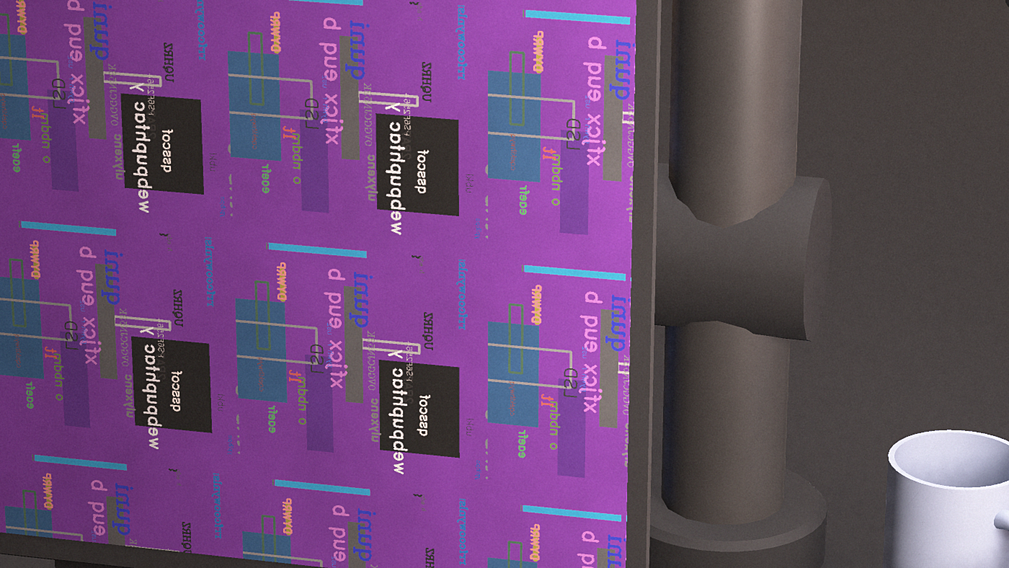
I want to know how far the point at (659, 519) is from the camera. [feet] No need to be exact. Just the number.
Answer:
6
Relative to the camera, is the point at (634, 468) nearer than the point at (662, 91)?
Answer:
yes
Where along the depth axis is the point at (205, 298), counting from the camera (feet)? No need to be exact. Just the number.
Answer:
5
